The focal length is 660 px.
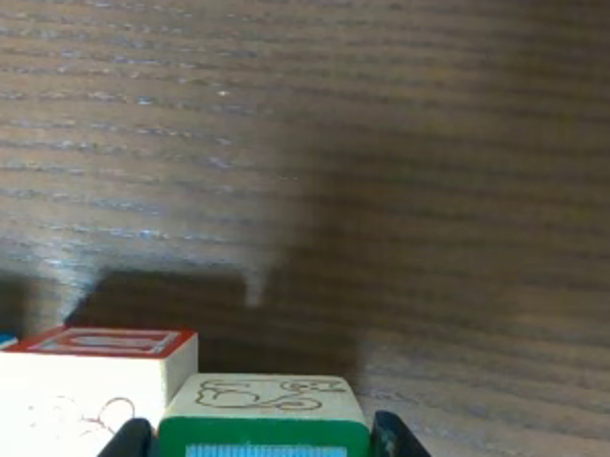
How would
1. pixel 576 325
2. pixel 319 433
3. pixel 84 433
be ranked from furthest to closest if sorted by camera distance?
pixel 576 325
pixel 84 433
pixel 319 433

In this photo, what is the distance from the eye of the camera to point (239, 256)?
13.6cm

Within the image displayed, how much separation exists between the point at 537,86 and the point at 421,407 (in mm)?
68

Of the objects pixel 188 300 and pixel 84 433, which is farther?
pixel 188 300

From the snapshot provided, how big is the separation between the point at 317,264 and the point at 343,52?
0.143 feet

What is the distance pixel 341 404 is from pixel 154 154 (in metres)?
0.07

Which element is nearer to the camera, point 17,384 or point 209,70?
point 17,384

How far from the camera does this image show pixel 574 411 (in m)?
0.14

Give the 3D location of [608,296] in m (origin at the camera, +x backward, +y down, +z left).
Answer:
(-0.136, 0.014, -0.060)

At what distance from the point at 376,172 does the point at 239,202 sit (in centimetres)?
2.8

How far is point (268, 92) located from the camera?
13.6 centimetres

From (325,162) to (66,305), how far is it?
0.06 m

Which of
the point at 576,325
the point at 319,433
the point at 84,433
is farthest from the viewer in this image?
the point at 576,325

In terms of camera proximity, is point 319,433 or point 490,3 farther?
point 490,3

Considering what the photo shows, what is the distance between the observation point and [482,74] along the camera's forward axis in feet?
0.45

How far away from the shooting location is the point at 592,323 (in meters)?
0.14

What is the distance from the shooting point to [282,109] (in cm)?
13.6

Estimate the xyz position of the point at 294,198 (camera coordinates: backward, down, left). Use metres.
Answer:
(-0.136, -0.006, 0.002)

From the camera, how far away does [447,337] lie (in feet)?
0.45

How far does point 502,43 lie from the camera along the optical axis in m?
0.14

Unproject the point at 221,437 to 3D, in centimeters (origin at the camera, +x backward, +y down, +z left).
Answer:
(-8.3, 2.6, 1.1)

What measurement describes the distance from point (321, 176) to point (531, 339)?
0.05 metres

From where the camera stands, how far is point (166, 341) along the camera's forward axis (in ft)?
0.40
